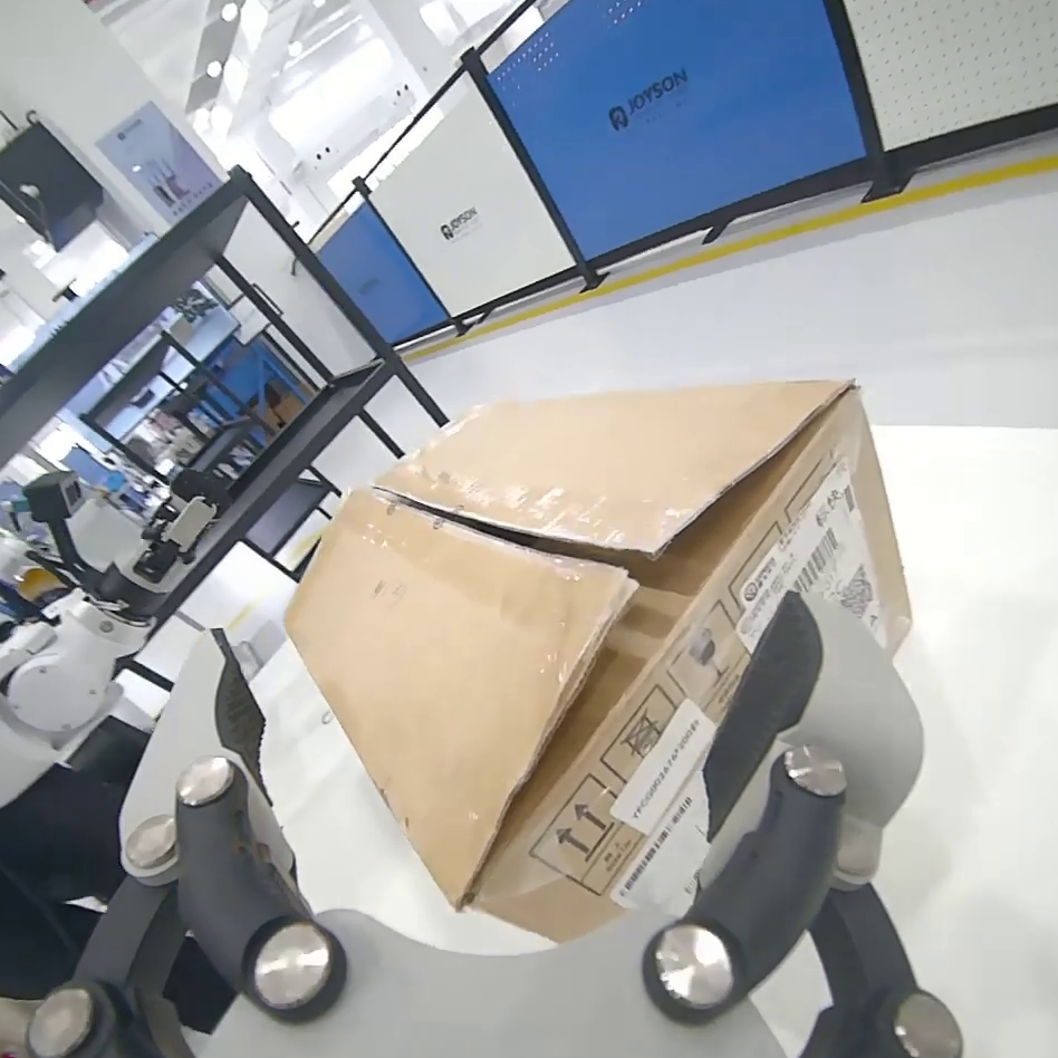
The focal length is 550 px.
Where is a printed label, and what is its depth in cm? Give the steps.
Position in the image: (662, 772)
Edges: (629, 824), (704, 714)
Apparent size = sqrt((704 - 629)^2 + (824 - 714)^2) = 133 px
True size ≈ 4.9 cm
Depth = focal length * true size / apparent size = 550 * 4.9 / 133 = 20.3 cm
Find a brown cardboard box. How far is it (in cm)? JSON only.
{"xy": [528, 630], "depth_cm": 19.6}
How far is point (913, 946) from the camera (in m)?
0.221
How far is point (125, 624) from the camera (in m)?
0.518
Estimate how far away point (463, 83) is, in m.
2.474
